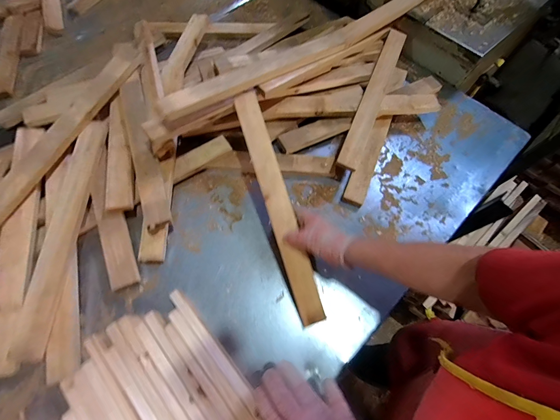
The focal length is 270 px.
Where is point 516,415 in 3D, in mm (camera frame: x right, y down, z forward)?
(170, 148, 194)

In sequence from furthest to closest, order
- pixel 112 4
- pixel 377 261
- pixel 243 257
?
1. pixel 112 4
2. pixel 243 257
3. pixel 377 261

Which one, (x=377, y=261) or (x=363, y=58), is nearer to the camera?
(x=377, y=261)

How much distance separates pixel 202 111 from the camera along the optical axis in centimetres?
57.2

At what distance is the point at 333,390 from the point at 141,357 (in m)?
0.33

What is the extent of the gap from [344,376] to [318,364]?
0.70m

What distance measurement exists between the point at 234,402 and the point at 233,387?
0.02 meters

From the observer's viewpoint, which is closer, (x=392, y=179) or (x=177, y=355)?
(x=177, y=355)

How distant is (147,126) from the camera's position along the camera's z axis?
552 millimetres

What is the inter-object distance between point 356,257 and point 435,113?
0.58 meters

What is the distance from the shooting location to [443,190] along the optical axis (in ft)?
2.32

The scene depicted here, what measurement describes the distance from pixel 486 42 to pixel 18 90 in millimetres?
1395

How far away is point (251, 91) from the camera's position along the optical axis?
1.975 ft

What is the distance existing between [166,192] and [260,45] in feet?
1.77

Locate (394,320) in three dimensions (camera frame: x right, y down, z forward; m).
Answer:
(0.535, 0.518, 1.263)

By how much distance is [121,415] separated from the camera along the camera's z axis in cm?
44.1

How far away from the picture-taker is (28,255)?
54.8 cm

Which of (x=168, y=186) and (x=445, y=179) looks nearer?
(x=168, y=186)

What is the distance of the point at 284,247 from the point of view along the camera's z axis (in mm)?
553

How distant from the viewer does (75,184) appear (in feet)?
1.94

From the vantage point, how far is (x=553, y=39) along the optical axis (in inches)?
44.65

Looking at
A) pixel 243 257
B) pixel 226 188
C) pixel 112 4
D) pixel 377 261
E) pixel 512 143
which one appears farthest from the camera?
pixel 112 4

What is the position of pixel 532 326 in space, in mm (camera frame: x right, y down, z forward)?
(225, 103, 240)
